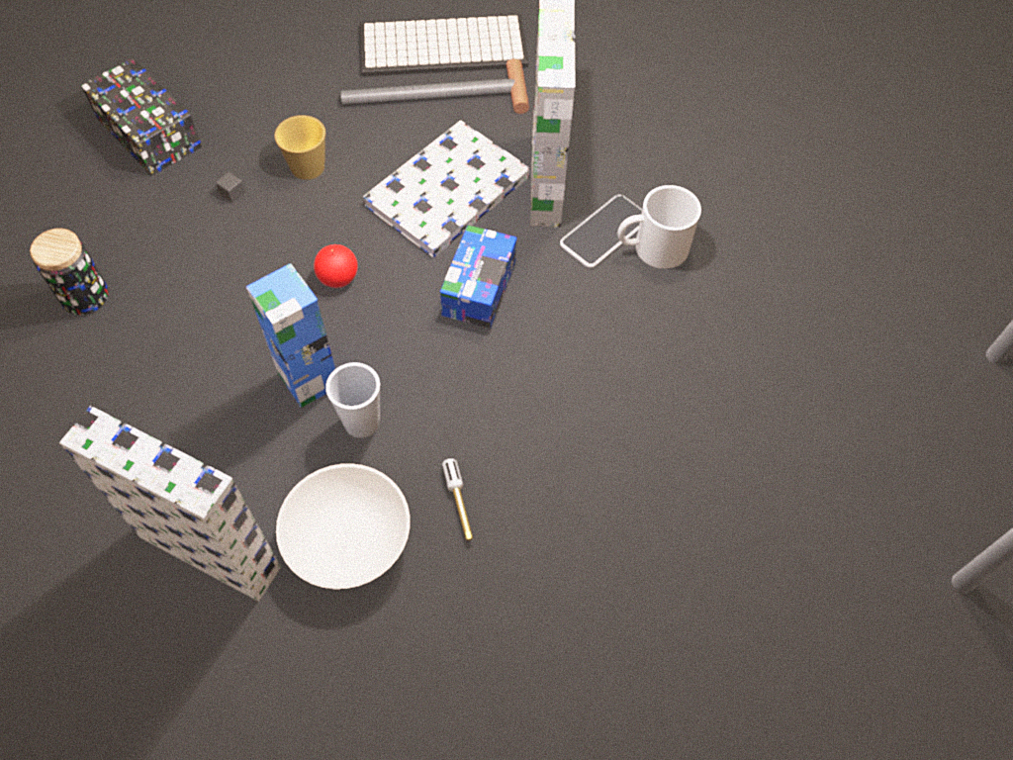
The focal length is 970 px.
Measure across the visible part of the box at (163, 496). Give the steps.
Actual span ~ 29.4 cm
Edge pixels: (61, 441), (273, 555)
Span in pixels = sqrt((273 - 61)**2 + (555 - 441)**2) = 241 px
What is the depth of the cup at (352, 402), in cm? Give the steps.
Actual span ~ 10.3 cm
Edge pixels: (352, 363), (352, 434)
Span in pixels = 434 - 363 = 71 px
Depth = focal length * actual span / span in pixels = 970 * 10.3 / 71 = 140.7 cm
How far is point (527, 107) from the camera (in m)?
1.701
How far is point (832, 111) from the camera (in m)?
1.726
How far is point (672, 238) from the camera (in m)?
1.482
